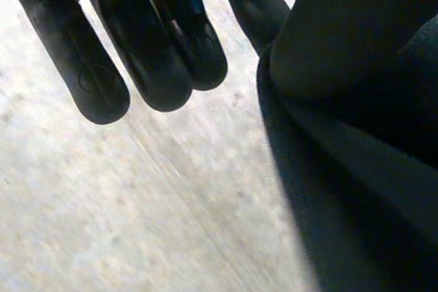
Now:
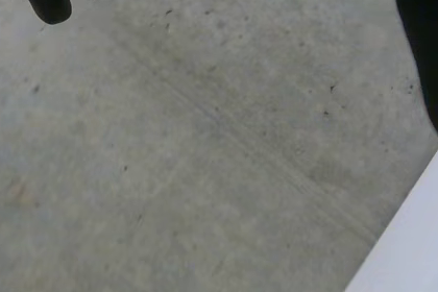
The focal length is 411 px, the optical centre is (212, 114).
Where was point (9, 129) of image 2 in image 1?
[86, 274]
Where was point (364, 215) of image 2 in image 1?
out of view
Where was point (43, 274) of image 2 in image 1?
out of view
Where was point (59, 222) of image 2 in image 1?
out of view
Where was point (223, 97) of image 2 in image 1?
[272, 286]
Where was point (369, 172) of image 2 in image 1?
out of view
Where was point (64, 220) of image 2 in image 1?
out of view
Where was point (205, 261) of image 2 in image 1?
out of view
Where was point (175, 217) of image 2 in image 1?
out of view
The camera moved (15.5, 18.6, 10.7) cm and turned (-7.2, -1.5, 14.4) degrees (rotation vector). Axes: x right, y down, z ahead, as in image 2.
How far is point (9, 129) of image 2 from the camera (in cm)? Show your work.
Match in image 1: (86, 274)
Lens distortion: small
With the camera's turn undone = (86, 274) rotated by (7.2, 1.5, -14.4) degrees = (138, 240)
Disparity in x = 138 - 9 = 129 px
Pixels from centre = 138 - 212 = -74 px
Depth = (focal length * move right - pixels from centre * move ahead) / disparity = (411 * 15.5 - (-74) * 10.7) / 129 = (6370.5 - (-791.8)) / 129 = 7162.3 / 129 = 55.5 cm
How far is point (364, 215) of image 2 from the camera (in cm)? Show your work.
Match in image 1: out of view, so can't triangulate
Depth ~ 54.6 cm
